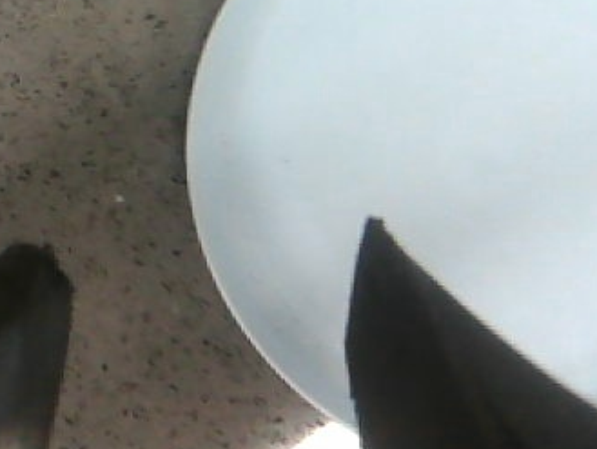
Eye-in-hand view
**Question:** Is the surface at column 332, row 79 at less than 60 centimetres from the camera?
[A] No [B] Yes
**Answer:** [B]

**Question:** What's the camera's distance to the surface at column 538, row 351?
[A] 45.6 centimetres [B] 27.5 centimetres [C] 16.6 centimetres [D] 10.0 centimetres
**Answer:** [B]

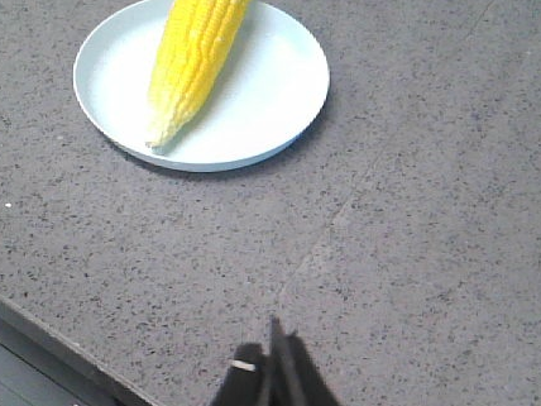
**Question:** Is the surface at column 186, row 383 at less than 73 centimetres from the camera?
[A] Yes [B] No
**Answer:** [A]

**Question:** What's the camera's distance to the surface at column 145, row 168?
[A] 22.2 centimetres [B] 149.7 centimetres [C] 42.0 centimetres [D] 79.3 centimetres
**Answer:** [C]

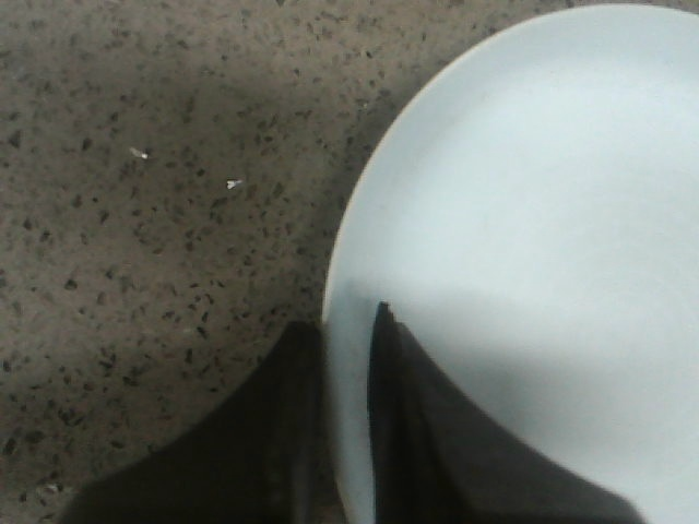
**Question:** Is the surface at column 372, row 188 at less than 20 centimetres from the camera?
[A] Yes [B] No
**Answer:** [A]

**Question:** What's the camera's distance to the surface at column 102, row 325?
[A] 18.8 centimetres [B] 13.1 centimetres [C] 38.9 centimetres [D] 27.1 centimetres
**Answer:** [B]

